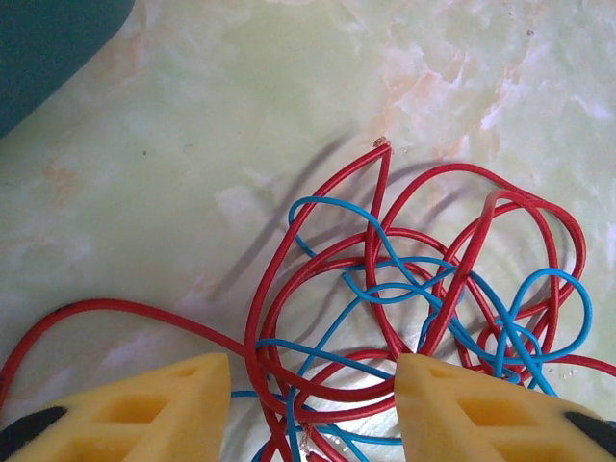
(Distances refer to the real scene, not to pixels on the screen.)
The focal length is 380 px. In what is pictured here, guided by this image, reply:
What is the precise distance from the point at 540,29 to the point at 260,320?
0.676 feet

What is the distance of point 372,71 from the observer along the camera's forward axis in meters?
0.161

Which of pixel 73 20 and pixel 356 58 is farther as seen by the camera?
pixel 356 58

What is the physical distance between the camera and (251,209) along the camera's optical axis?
13.6cm

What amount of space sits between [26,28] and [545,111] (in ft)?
0.689

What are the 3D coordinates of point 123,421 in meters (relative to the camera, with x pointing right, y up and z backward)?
(-0.035, -0.036, -0.070)

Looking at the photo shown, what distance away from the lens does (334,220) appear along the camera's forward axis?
14.4cm

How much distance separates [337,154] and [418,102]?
0.157ft

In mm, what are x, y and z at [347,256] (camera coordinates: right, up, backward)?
(15, -10, -143)

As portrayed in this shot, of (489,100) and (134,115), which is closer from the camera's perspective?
(134,115)

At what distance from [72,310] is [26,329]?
13 mm

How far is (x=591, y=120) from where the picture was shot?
0.197 meters

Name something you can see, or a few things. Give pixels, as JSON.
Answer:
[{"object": "red cable", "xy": [280, 247]}, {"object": "blue cable", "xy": [332, 204]}]

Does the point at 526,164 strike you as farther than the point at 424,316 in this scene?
Yes

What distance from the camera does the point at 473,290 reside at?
15.4 centimetres

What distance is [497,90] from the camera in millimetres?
181

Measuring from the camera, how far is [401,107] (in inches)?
6.39

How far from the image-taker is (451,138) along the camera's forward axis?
6.61 inches
